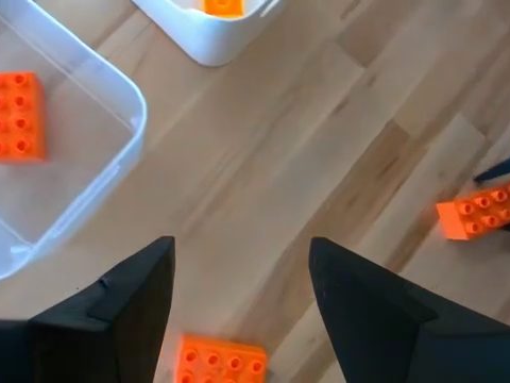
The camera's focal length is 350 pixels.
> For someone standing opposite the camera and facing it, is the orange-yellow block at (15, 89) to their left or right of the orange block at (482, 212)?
right
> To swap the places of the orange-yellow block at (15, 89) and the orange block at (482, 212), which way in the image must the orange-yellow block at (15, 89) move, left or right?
right
